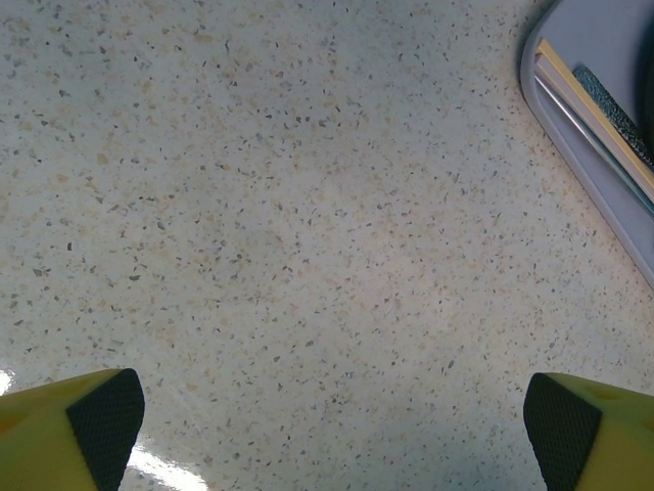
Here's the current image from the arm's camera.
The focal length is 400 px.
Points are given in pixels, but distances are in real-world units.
The vector from point (197,291) to point (386,142) has a length of 12.3 cm.
The z-distance from the camera to point (386,142) is 21.4 cm.
The depth of point (151,362) is 18.4 cm.
Point (197,291) is at a depth of 18.8 cm.
The distance separating point (171,238) and point (151,362) is roughly 5.8 cm.
From where the picture was taken, point (610,293) is about 29.1 cm away.
From the viewpoint of this photo, point (411,83) is 21.5 cm away.
From the camera's viewpoint, the farther of point (596,375) and point (171,238) is point (596,375).
